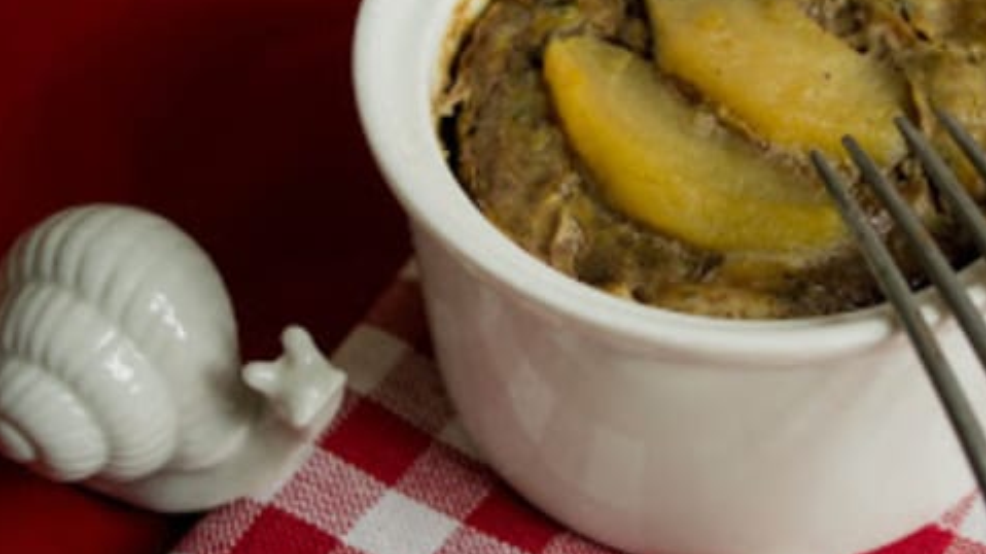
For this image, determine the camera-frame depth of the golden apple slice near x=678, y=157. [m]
0.335 m
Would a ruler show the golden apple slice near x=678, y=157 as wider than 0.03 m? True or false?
false
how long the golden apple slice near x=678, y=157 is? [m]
0.037 m
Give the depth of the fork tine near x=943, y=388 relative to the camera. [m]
0.303 m
